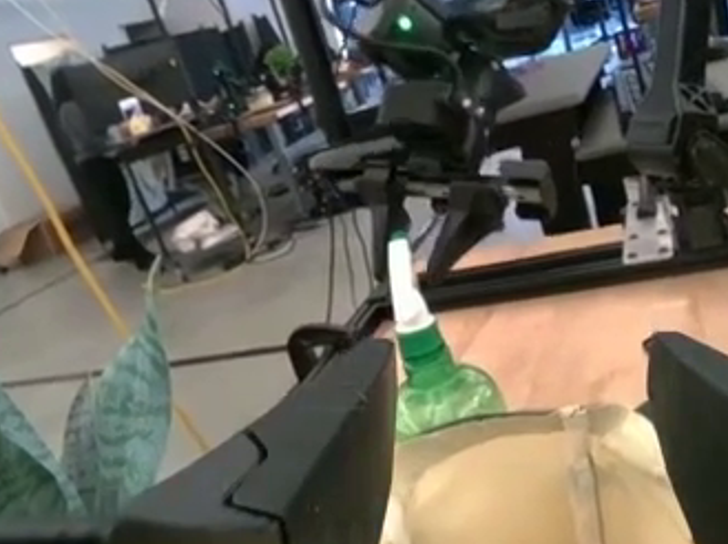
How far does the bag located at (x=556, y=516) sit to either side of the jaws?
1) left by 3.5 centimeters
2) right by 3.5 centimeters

2)

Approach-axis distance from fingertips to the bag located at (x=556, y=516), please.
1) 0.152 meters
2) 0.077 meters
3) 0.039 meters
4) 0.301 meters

1)

